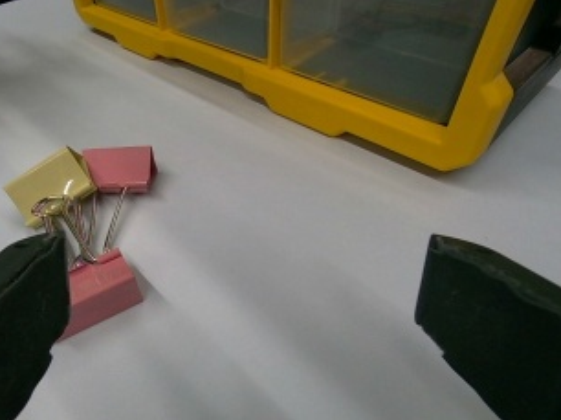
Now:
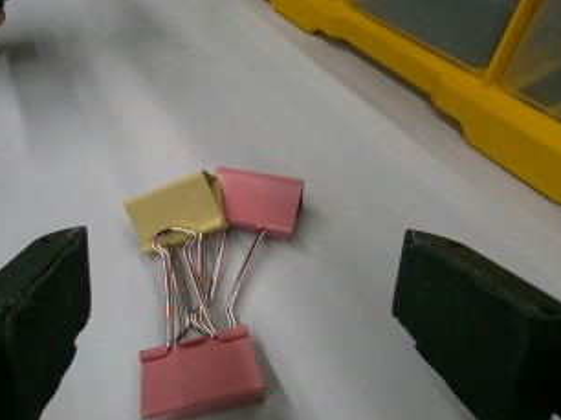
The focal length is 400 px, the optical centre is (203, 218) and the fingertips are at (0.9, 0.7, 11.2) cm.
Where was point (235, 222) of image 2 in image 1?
[102, 186]
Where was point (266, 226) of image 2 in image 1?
[127, 183]
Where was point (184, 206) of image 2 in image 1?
[55, 179]
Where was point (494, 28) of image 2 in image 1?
[263, 32]
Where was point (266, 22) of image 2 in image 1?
[117, 56]
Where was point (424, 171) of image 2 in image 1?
[245, 133]
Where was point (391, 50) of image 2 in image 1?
[208, 57]
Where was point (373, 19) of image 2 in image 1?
[192, 39]
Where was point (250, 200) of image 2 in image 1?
[111, 168]
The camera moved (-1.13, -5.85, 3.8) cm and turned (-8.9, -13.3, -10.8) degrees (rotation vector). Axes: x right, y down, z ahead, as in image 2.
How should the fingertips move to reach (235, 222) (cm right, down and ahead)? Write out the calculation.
In image 1: (102, 186)
Lens distortion: small
With the camera's turn undone = (102, 186) rotated by (8.9, 13.3, 10.8) degrees = (209, 114)
Disparity in y = 114 − 222 = -108 px
Pixels from centre = 114 − 218 = -104 px
Depth = (focal length × move down − pixels from centre × move ahead) / disparity = (400 × (-5.85) − (-104) × 3.8) / (-108) = (-2340 − (-395.2)) / (-108) = -1944.8 / (-108) = 18.0 cm
Right of the camera = (x − centre x) × depth / focal length = (235 − 203) × 18.0 / 400 = 1.4 cm
Down from the camera = (y − centre y) × depth / focal length = (222 − 218) × 18.0 / 400 = 0.2 cm
Offset = (right, down, depth) − fingertips = (1.4, 0.2, 18.0) − (0.9, 0.7, 11.2) = (0.5, -0.5, 6.8) cm
Would closing now pinch that exact spot? no
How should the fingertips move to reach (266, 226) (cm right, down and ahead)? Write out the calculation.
In image 1: (127, 183)
Lens distortion: small
With the camera's turn undone = (127, 183) rotated by (8.9, 13.3, 10.8) degrees = (234, 115)
Disparity in y = 115 − 226 = -111 px
Pixels from centre = 115 − 218 = -103 px
Depth = (focal length × move down − pixels from centre × move ahead) / disparity = (400 × (-5.85) − (-103) × 3.8) / (-111) = (-2340 − (-391.4)) / (-111) = -1948.6 / (-111) = 17.6 cm
Right of the camera = (x − centre x) × depth / focal length = (266 − 203) × 17.6 / 400 = 2.8 cm
Down from the camera = (y − centre y) × depth / focal length = (226 − 218) × 17.6 / 400 = 0.4 cm
Offset = (right, down, depth) − fingertips = (2.8, 0.4, 17.6) − (0.9, 0.7, 11.2) = (1.9, -0.3, 6.4) cm
Would closing now pinch that exact spot? no
